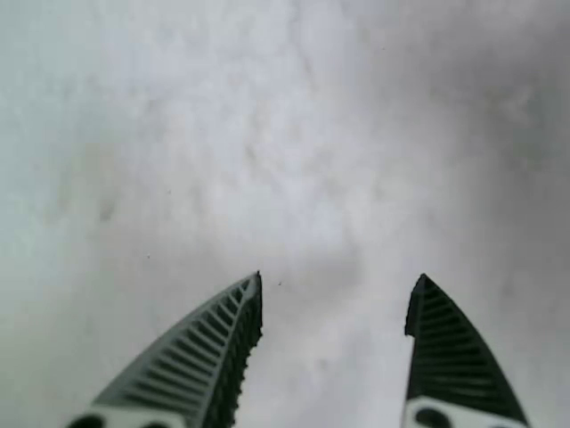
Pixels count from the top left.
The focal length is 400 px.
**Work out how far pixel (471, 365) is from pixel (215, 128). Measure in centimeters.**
13.2 cm.

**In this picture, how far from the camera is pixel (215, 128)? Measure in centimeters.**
17.5 cm.

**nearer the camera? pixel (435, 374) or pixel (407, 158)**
Pixel (435, 374).

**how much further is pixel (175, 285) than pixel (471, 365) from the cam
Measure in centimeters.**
8.4 cm.

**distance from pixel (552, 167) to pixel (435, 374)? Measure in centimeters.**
10.0 cm.

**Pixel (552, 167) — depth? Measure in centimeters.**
14.4 cm.

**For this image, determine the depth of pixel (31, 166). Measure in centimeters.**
19.3 cm.

